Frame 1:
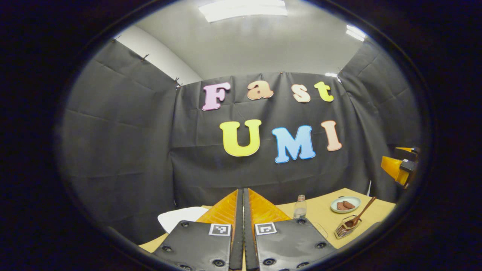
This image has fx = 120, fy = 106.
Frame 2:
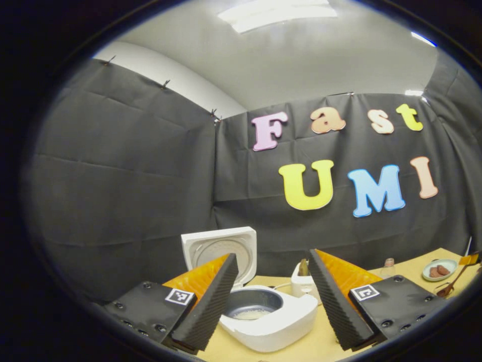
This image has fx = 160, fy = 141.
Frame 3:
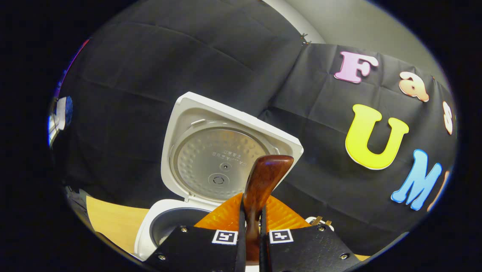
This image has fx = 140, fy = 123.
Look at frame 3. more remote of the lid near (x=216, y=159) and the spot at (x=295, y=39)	the spot at (x=295, y=39)
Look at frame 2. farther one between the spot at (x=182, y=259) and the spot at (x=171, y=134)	the spot at (x=171, y=134)
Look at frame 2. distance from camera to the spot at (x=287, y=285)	0.710 m
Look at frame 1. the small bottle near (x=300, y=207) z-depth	0.406 m
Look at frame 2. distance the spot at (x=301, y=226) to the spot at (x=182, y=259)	0.810 m
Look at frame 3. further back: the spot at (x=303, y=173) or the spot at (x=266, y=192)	the spot at (x=303, y=173)
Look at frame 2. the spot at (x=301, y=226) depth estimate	0.903 m
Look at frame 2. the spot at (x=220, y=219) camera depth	1.210 m
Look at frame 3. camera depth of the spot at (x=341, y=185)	0.496 m
